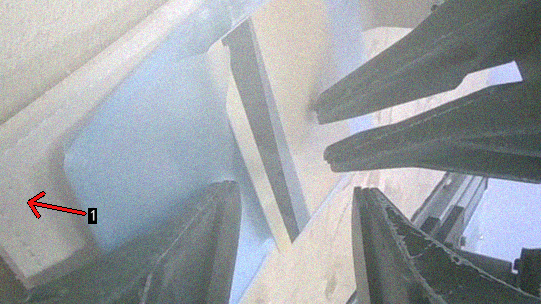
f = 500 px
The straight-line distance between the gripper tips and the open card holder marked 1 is seven centimetres.
